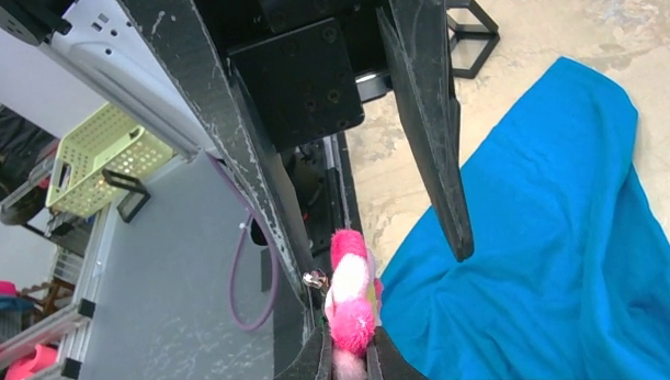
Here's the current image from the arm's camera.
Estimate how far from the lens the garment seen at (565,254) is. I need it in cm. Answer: Judging by eye, the garment seen at (565,254) is 41.0 cm from the camera.
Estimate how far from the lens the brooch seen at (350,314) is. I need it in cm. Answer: Judging by eye, the brooch seen at (350,314) is 12.6 cm from the camera.
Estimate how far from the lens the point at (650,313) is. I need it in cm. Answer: Judging by eye, the point at (650,313) is 34.2 cm from the camera.
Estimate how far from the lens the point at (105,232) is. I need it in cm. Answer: Judging by eye, the point at (105,232) is 97.5 cm from the camera.
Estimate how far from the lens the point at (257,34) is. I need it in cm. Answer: Judging by eye, the point at (257,34) is 16.9 cm from the camera.
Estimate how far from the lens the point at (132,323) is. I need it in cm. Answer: Judging by eye, the point at (132,323) is 74.7 cm from the camera.
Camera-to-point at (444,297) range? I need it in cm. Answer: Looking through the camera, the point at (444,297) is about 45.1 cm away.
